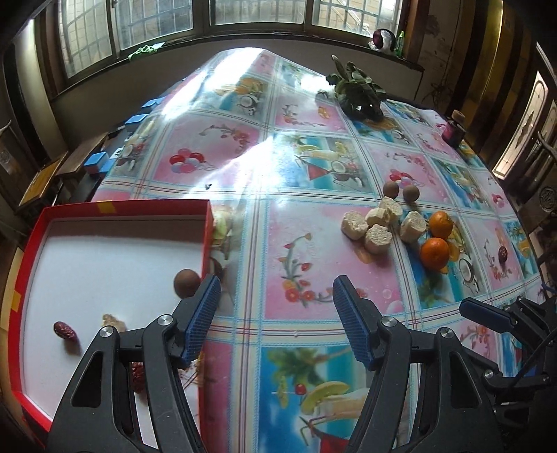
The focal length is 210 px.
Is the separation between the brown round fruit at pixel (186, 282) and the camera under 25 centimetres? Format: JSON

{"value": true}

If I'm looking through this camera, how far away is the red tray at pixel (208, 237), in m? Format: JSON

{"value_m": 0.174}

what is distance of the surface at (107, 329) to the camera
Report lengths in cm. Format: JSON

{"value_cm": 6.1}

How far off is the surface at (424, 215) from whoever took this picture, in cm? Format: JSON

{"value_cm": 23.1}

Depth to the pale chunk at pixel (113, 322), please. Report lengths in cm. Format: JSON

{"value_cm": 12.0}

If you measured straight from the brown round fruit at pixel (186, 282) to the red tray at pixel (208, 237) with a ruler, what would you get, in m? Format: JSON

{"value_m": 0.044}

